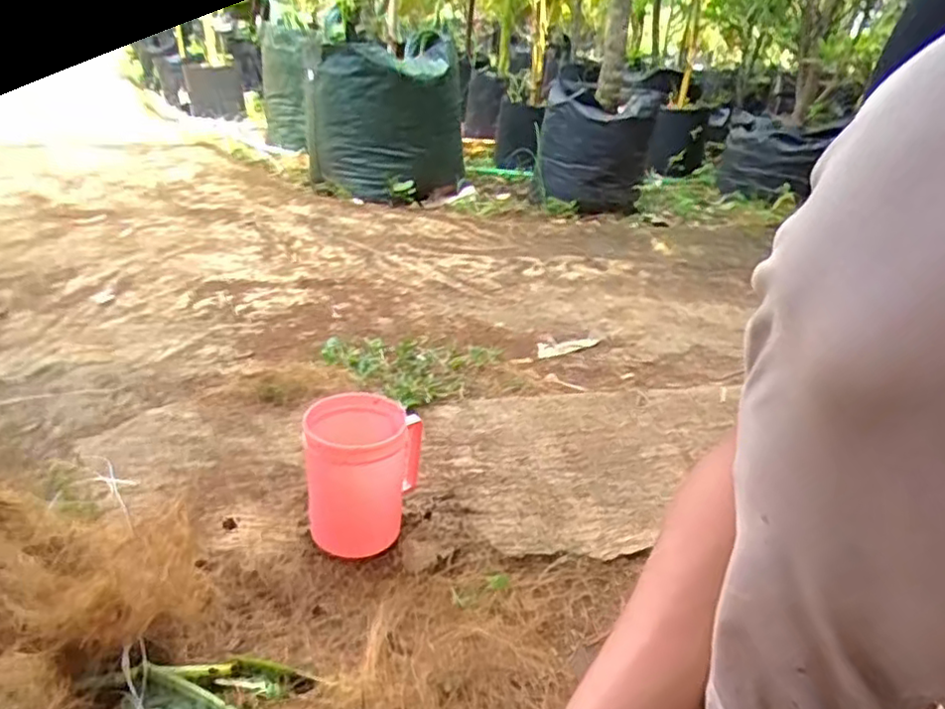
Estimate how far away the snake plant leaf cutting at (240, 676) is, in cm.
54.4
